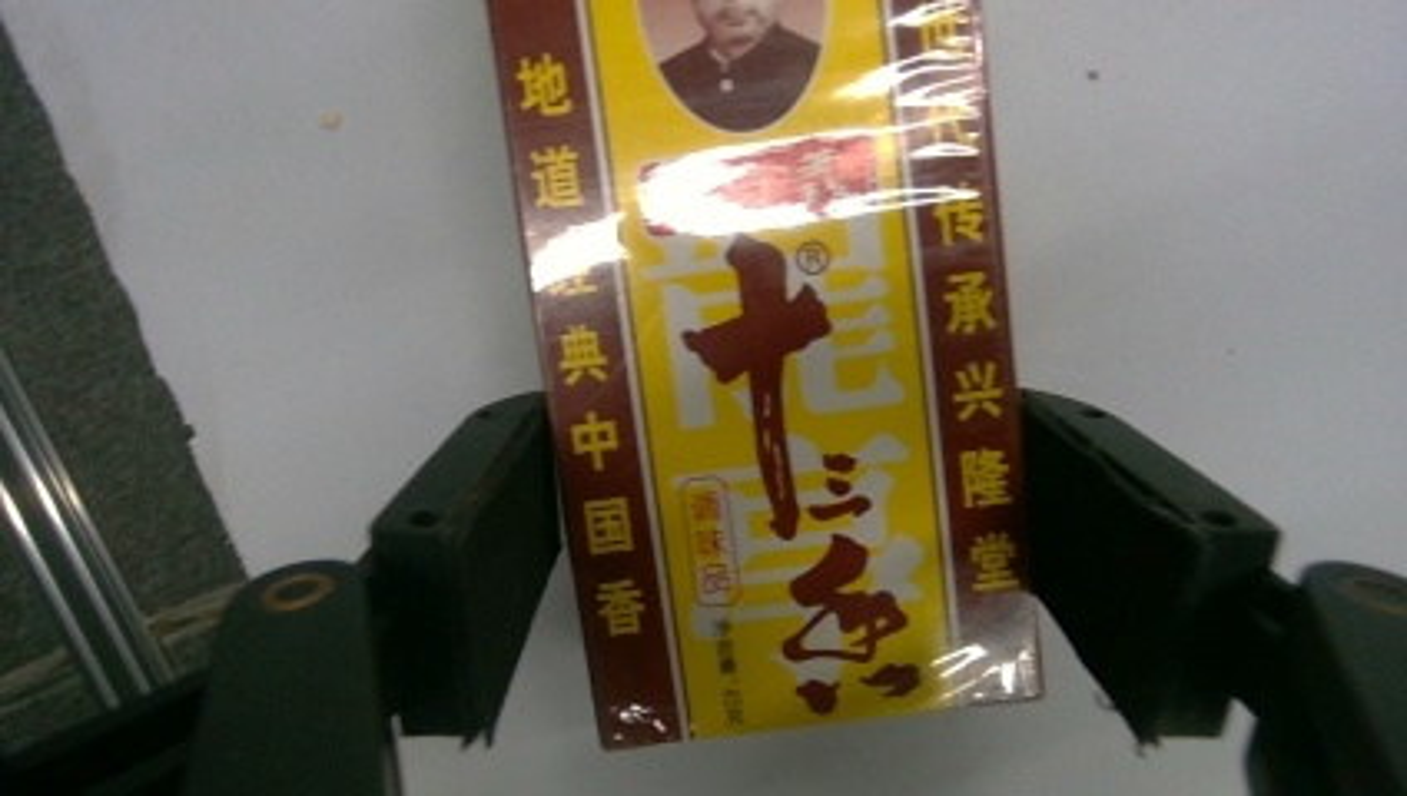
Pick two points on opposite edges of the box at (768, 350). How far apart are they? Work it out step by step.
Physical span ≈ 5.2 cm
Opposite edges: (544, 375), (1006, 324)
Apparent span = √((1006 − 544)² + (375 − 324)²) = 465 px
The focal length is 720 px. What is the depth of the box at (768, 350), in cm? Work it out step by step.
Distance from the camera = focal length × physical span / apparent span = 720 × 5.2 / 465 = 8.1 cm
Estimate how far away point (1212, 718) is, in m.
0.066
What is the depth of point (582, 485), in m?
0.082
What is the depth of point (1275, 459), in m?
0.114
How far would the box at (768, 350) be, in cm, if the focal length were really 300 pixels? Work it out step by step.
Distance from the camera = focal length × physical span / apparent span = 300 × 5.2 / 465 = 3.4 cm
